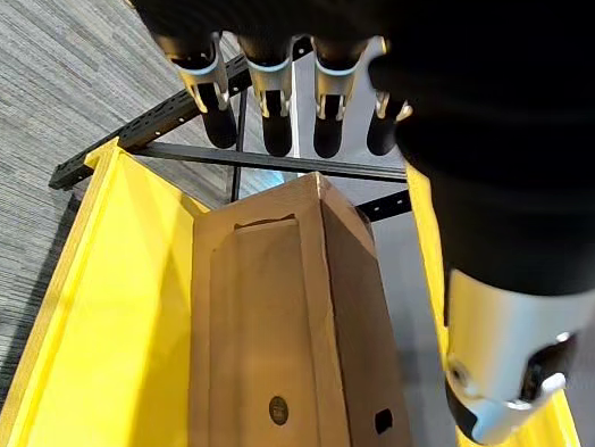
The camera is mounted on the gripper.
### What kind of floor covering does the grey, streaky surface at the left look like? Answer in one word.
Carpet

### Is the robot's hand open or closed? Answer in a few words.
Open, with fingers extended

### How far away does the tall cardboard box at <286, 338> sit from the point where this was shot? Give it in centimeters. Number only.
46.0

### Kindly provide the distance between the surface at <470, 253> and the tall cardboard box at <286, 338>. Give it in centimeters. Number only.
42.3

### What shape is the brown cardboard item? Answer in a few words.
A long rectangular box

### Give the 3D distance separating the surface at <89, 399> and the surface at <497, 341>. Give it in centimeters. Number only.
46.5

